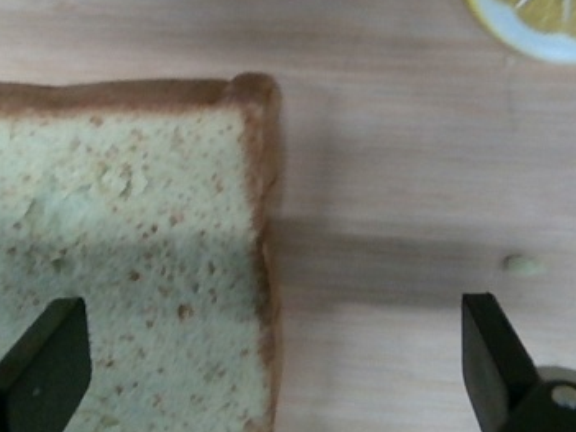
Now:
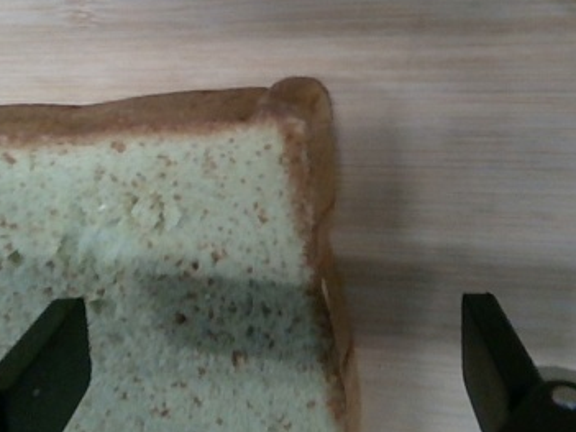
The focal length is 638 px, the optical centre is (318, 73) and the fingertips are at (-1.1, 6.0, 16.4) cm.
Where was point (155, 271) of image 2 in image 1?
[116, 233]
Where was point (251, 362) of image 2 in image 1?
[194, 315]
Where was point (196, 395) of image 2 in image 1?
[141, 346]
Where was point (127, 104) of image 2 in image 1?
[102, 86]
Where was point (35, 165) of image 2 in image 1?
[15, 134]
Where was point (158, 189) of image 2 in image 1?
[129, 160]
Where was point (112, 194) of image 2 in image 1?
[85, 163]
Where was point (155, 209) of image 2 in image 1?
[123, 177]
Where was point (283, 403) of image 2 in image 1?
[219, 352]
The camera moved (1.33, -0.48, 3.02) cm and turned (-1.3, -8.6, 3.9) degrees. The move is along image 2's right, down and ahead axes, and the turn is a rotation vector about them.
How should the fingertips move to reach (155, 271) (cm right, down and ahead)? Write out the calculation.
In image 1: (116, 233)
Lens distortion: small
With the camera's turn undone = (116, 233) rotated by (1.3, 8.6, -3.9) degrees = (228, 222)
Disparity in x = 228 - 155 = 73 px
Pixels from centre = 228 - 318 = -90 px
Depth = (focal length * move right - pixels from centre * move ahead) / disparity = (638 * 1.33 - (-90) * 3.02) / 73 = (848.54 - (-271.8)) / 73 = 1120.34 / 73 = 15.3 cm
Right of the camera = (x - centre x) * depth / focal length = (155 - 318) * 15.3 / 638 = -3.9 cm
Down from the camera = (y - centre y) * depth / focal length = (271 - 73) * 15.3 / 638 = 4.7 cm
Offset = (right, down, depth) - fingertips = (-3.9, 4.7, 15.3) - (-1.1, 6.0, 16.4) = (-2.8, -1.3, -1.1) cm
Between the fingers? maybe
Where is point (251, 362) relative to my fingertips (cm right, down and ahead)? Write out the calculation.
In image 1: (194, 315)
Lens distortion: small
With the camera's turn undone = (194, 315) rotated by (1.3, 8.6, -3.9) degrees = (308, 299)
Disparity in y = 299 - 362 = -63 px
Pixels from centre = 299 - 73 = 226 px
Depth = (focal length * move down - pixels from centre * move ahead) / disparity = (638 * (-0.48) - 226 * 3.02) / (-63) = (-306.24 - 682.52) / (-63) = -988.76 / (-63) = 15.7 cm
Right of the camera = (x - centre x) * depth / focal length = (251 - 318) * 15.7 / 638 = -1.6 cm
Down from the camera = (y - centre y) * depth / focal length = (362 - 73) * 15.7 / 638 = 7.1 cm
Offset = (right, down, depth) - fingertips = (-1.6, 7.1, 15.7) - (-1.1, 6.0, 16.4) = (-0.5, 1.1, -0.7) cm
Between the fingers? maybe
